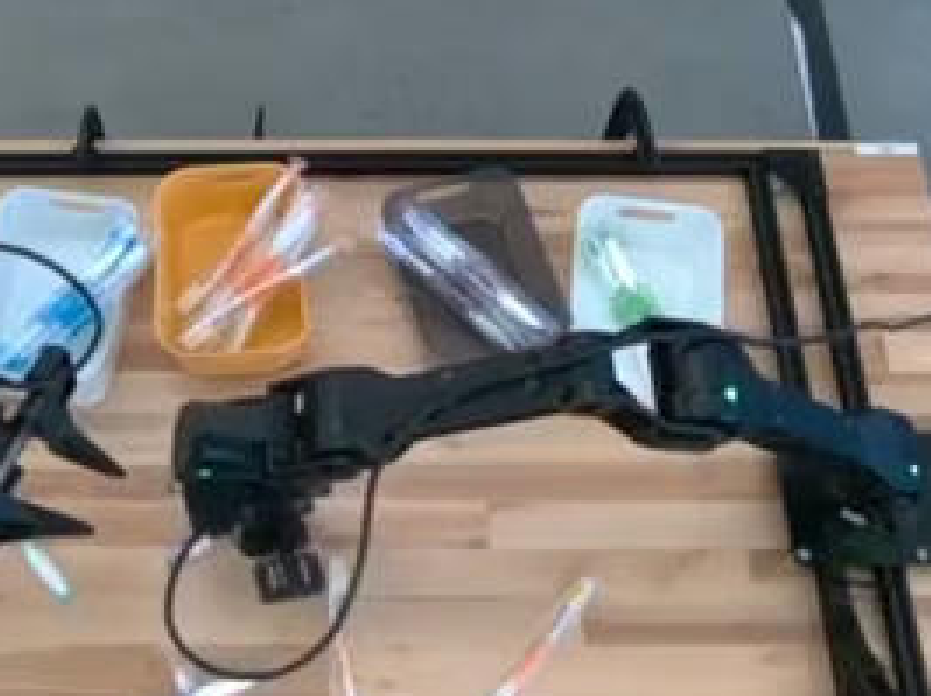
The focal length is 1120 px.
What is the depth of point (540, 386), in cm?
75.0
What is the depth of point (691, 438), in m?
0.763
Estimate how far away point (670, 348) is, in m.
0.767
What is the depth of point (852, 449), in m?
0.868
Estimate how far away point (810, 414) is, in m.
0.843
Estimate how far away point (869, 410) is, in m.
0.902
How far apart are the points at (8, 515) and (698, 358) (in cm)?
48.2
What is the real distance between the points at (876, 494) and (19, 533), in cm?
67.3
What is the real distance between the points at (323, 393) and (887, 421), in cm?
46.8
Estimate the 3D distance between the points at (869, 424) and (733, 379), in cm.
20.2
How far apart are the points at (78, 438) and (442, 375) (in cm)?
26.4
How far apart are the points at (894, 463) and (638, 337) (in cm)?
26.8
